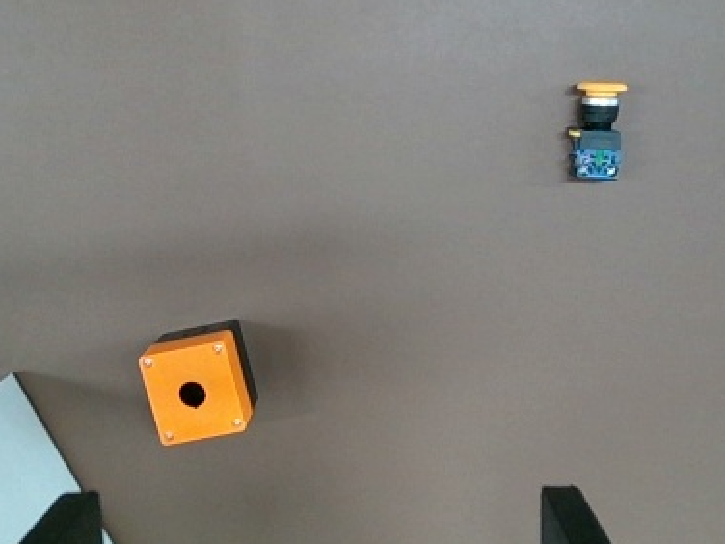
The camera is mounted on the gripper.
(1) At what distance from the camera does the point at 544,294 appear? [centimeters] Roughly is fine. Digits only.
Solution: 64
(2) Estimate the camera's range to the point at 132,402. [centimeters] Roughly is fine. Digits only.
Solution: 67
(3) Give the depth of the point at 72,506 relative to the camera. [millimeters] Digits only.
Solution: 146
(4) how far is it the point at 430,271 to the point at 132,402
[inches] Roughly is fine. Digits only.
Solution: 11
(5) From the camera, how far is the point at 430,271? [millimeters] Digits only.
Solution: 637
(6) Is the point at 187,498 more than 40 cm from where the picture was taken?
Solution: Yep
